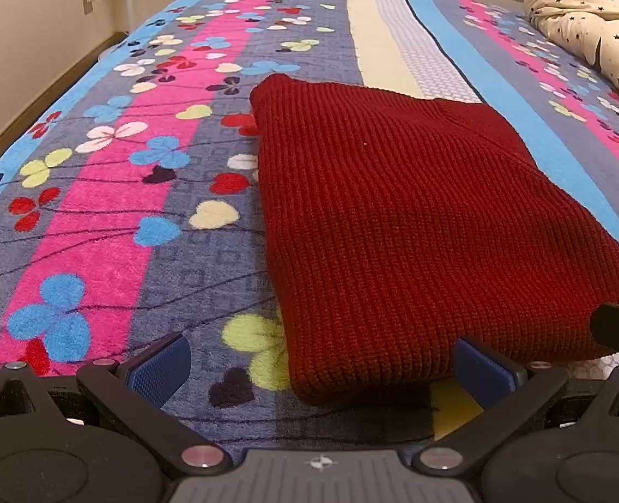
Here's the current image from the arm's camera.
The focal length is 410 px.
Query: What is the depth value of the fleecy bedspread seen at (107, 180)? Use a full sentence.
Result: From the viewpoint of this photo, the fleecy bedspread seen at (107, 180) is 359 mm away.
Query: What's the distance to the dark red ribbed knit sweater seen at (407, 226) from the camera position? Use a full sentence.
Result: The dark red ribbed knit sweater seen at (407, 226) appears at a camera distance of 226 mm.
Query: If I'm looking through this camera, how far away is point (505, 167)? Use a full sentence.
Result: The estimated depth of point (505, 167) from the camera is 268 mm.
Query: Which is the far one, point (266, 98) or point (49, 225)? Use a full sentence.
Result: Between point (266, 98) and point (49, 225), the more distant from the lens is point (266, 98).
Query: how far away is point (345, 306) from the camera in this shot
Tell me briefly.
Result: The depth of point (345, 306) is 202 mm.
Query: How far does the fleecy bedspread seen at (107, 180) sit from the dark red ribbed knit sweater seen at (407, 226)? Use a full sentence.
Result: In the real scene, the dark red ribbed knit sweater seen at (407, 226) and the fleecy bedspread seen at (107, 180) are separated by 291 mm, point to point.
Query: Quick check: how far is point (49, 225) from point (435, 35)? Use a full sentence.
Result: Point (435, 35) lies at a distance from point (49, 225) of about 896 mm.
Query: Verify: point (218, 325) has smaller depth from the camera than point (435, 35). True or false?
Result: True.
